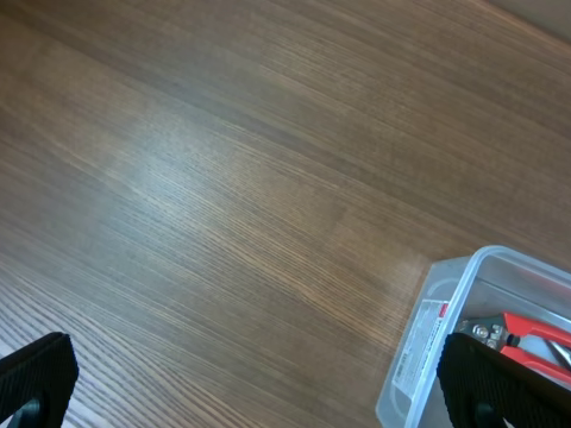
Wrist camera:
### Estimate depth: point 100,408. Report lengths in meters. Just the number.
0.355

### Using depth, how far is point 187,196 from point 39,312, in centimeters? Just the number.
18.4

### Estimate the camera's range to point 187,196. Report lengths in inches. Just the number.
15.3

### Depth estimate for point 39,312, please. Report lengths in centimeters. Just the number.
36.3

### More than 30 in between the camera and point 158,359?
nope

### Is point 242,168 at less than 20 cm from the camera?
nope

